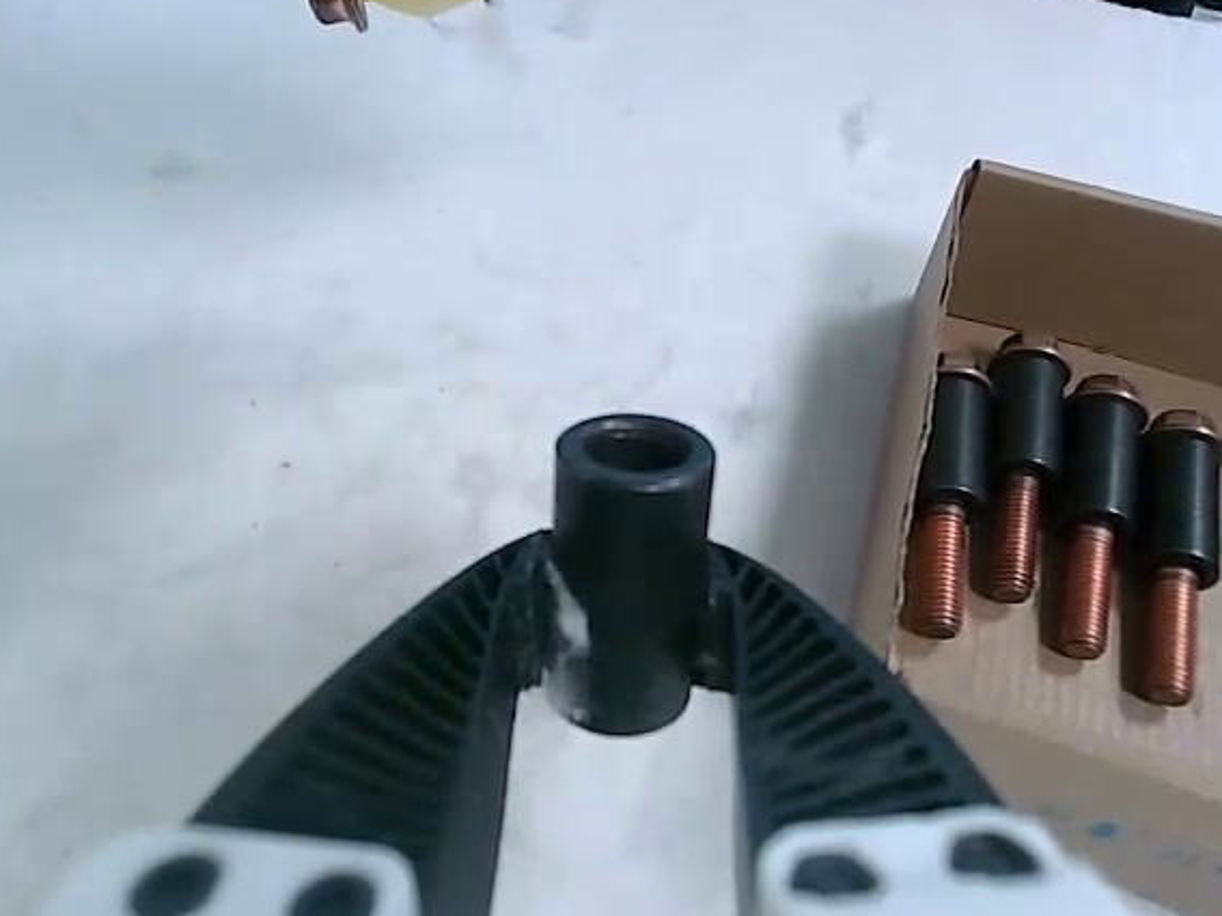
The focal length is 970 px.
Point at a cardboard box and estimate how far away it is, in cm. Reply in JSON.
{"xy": [1201, 805], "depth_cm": 15.7}
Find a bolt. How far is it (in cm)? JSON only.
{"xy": [1106, 414], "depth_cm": 23.7}
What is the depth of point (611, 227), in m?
0.29
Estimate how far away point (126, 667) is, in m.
0.20
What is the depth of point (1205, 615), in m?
0.23
